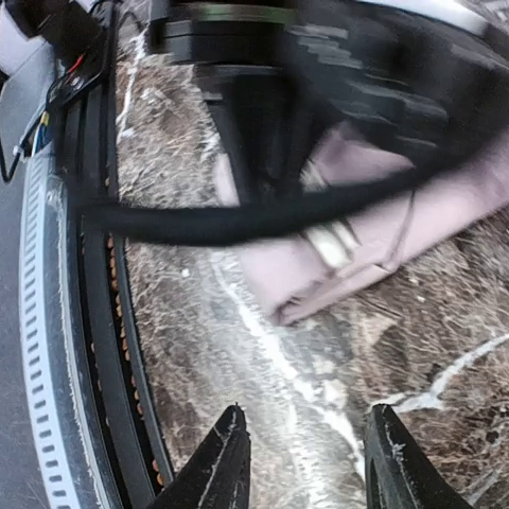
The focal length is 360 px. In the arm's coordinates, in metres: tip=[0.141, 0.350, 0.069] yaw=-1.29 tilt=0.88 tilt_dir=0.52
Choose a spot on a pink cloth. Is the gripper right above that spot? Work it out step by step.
Pink cloth: at (290, 280)
Spot straight below the gripper: (345, 424)
Offset right in the image ~ -0.020 m
Offset up in the image ~ 0.064 m
Image right, in the arm's axes = (cos(yaw), sin(yaw)) = (cos(-1.29), sin(-1.29)) = (0.277, -0.961)
Image up, in the arm's axes = (-sin(yaw), cos(yaw)) = (0.961, 0.277)
Move = offset right * image right + offset up * image up = -0.020 * (0.277, -0.961) + 0.064 * (0.961, 0.277) = (0.056, 0.037) m
Goal = tip + move = (0.141, 0.350) + (0.056, 0.037) = (0.197, 0.387) m
Distance to move = sqrt(0.056**2 + 0.037**2) = 0.067 m
Lined up (within 0.02 m)? 0.067 >= 0.02, so no
